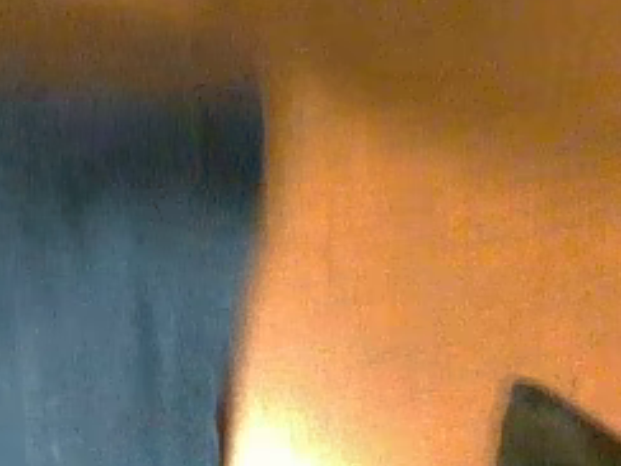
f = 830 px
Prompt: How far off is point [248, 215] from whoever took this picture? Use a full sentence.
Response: Point [248, 215] has a depth from the camera of 7.1 inches.

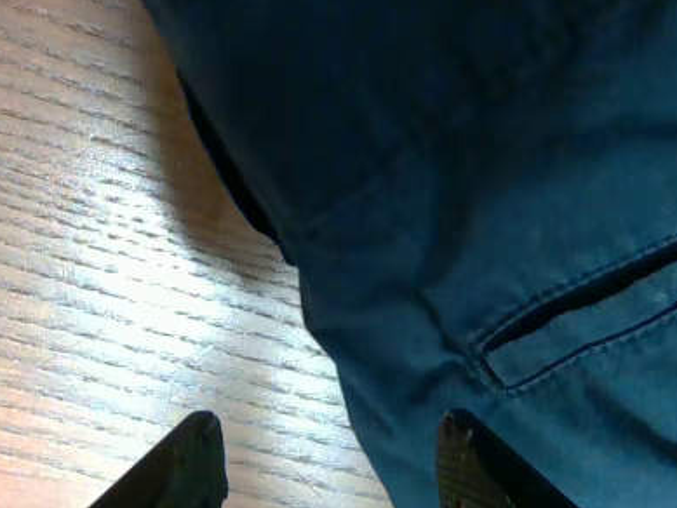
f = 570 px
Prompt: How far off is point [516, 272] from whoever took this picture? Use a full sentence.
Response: Point [516, 272] has a depth from the camera of 4.5 inches.

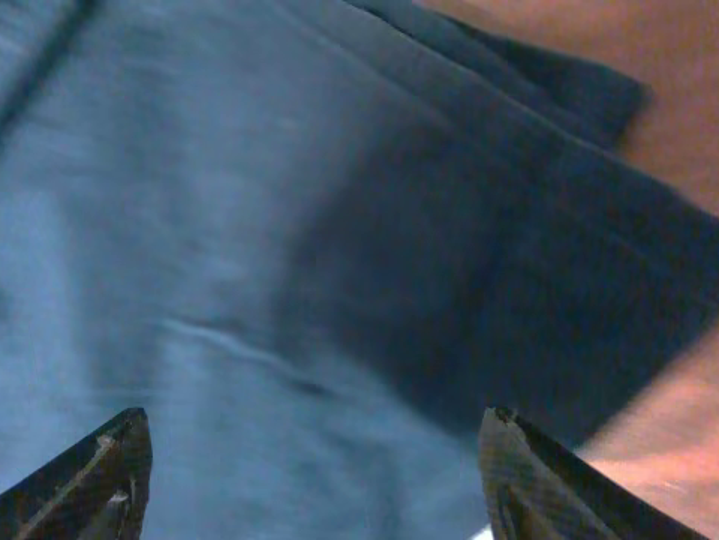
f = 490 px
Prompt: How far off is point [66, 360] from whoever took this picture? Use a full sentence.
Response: Point [66, 360] has a depth from the camera of 7.6 inches.

